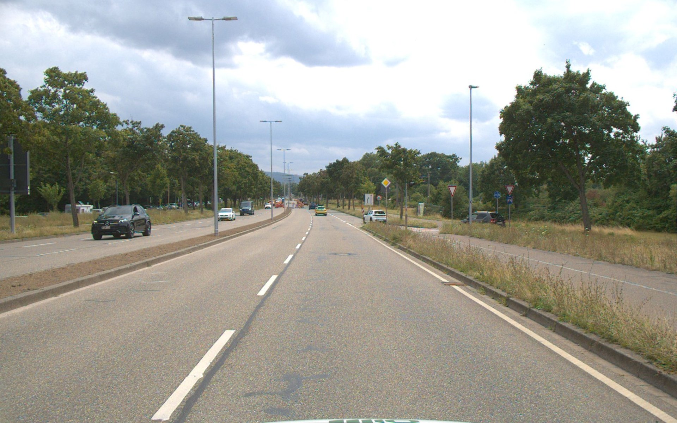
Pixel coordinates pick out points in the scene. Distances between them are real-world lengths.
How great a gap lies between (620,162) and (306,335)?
121ft

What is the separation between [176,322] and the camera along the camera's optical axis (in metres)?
7.60

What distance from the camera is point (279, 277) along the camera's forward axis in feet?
41.6

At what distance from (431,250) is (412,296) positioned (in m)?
7.93

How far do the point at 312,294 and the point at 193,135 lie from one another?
2888 inches

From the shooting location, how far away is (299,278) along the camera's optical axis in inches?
500

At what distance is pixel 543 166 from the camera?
142 feet

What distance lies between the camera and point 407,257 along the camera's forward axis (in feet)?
60.4

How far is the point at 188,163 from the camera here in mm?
78139

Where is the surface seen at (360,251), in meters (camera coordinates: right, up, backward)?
(0.59, -1.49, -20.43)

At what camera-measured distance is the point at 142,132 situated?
2128 inches

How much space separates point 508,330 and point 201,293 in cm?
542

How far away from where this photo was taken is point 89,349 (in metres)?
6.12

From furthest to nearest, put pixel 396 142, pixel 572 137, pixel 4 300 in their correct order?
pixel 396 142
pixel 572 137
pixel 4 300

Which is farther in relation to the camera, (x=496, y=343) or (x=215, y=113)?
(x=215, y=113)

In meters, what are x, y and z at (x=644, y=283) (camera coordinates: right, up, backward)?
(5.46, -1.31, -10.36)

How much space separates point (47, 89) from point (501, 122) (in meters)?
33.0

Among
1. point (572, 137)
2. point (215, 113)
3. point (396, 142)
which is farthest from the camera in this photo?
point (396, 142)

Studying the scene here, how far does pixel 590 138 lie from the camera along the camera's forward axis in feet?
125

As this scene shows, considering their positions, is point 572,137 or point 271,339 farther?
point 572,137

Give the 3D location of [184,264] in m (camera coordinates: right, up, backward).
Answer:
(-4.30, -1.44, -15.36)

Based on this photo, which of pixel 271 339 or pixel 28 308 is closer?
pixel 271 339

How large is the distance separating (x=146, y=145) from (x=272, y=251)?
1428 inches
